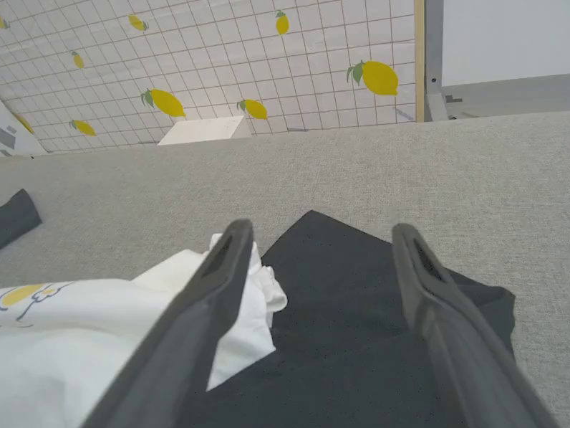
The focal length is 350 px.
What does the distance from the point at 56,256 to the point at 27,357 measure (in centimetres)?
15.8

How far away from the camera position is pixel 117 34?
2.897 feet

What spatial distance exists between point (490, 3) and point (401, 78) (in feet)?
0.986

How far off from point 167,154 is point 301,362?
32.6 cm

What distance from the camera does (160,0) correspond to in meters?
0.796

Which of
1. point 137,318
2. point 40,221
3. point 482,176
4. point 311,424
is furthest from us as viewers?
point 40,221

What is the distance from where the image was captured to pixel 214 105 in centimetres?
96.4

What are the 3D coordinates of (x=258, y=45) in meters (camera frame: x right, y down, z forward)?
(-0.063, -0.396, 0.816)

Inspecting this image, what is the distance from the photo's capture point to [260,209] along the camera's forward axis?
31.0cm

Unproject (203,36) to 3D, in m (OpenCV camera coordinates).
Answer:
(-0.193, -0.424, 0.832)

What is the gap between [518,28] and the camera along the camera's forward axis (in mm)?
807

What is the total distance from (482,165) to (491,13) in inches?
29.95

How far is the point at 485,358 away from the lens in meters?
0.064

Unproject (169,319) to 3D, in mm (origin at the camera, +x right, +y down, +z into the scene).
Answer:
(-24, 22, 75)

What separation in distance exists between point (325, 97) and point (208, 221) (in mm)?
647

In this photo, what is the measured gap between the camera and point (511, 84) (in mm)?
904

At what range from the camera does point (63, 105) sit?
1.097 m

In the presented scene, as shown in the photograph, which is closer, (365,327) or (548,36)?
(365,327)

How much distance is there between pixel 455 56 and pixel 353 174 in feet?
2.605

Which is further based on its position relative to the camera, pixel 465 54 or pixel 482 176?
pixel 465 54

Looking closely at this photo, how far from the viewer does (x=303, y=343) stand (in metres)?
0.207

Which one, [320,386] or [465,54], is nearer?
[320,386]

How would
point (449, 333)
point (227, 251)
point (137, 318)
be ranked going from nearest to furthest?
1. point (449, 333)
2. point (227, 251)
3. point (137, 318)
